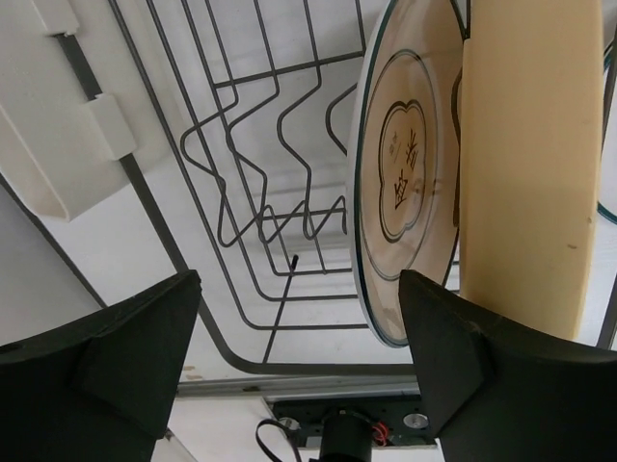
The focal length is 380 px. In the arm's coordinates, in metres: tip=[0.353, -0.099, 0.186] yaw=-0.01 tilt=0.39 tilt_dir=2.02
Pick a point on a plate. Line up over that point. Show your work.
Plate: at (403, 141)
Where the gripper would land: (342, 149)
Error right in the picture ≈ 0.040 m
Error up in the picture ≈ 0.034 m
Picture right, in the arm's axes = (cos(yaw), sin(yaw)) = (cos(-0.01), sin(-0.01)) = (1.000, -0.010)
Picture up, in the arm's axes = (-sin(yaw), cos(yaw)) = (0.010, 1.000)
Move = error right × picture right + error up × picture up = 0.040 × (1.000, -0.010) + 0.034 × (0.010, 1.000) = (0.040, 0.034) m
New position = tip + move = (0.353, -0.099) + (0.040, 0.034) = (0.393, -0.065) m
Length of the move = √(0.040² + 0.034²) = 0.052 m
Already lined up (within 0.02 m)? 0.052 ≥ 0.02, so no
